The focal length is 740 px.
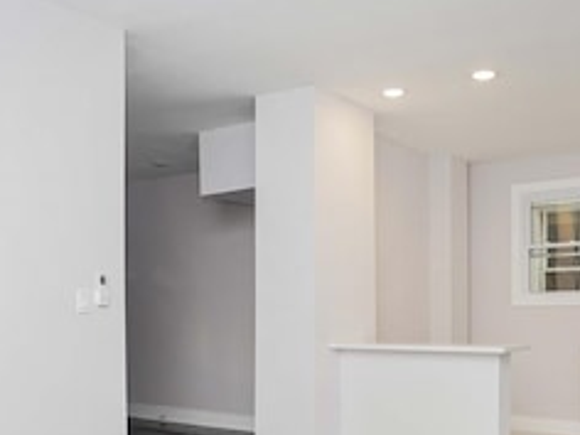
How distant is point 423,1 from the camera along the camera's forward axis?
3530 millimetres

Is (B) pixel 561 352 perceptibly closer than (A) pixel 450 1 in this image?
No

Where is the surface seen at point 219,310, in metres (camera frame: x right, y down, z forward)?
(-0.68, 0.94, 7.32)

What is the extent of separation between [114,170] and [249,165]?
1820 millimetres

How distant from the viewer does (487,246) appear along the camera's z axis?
7144 millimetres

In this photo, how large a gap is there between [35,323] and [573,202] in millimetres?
5125

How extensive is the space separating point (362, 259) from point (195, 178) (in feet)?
9.85

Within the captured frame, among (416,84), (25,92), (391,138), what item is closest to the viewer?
(25,92)

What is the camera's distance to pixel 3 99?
134 inches

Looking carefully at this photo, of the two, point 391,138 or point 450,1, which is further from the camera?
point 391,138

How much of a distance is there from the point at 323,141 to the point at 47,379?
7.49 feet

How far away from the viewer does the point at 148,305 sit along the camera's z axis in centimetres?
797

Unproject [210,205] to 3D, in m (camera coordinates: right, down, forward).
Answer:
(-0.77, -0.09, 7.50)

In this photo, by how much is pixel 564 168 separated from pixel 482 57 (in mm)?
2952

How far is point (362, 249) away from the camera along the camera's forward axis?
507 centimetres

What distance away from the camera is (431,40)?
4011 millimetres

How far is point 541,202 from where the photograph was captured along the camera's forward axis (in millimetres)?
6977

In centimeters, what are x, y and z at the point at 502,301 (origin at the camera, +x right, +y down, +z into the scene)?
(206, 81, 698)

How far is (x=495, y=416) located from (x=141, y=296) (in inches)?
189

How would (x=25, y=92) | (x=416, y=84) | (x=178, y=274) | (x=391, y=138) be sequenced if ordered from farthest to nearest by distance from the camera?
1. (x=178, y=274)
2. (x=391, y=138)
3. (x=416, y=84)
4. (x=25, y=92)

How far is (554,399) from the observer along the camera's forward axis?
256 inches

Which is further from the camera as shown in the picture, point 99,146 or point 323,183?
point 323,183

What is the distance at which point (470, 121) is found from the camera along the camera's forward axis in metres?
5.66
